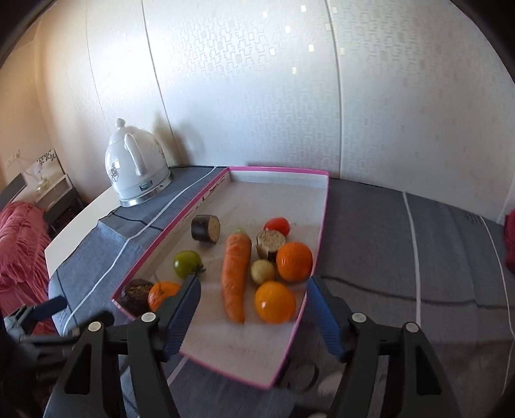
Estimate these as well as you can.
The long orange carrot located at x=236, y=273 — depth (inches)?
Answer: 7.3
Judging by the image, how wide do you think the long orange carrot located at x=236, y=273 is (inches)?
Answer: 1.0
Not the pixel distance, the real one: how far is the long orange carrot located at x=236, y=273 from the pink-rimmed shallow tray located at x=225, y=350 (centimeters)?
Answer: 7.5
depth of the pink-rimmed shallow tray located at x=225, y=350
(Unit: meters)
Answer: 0.147
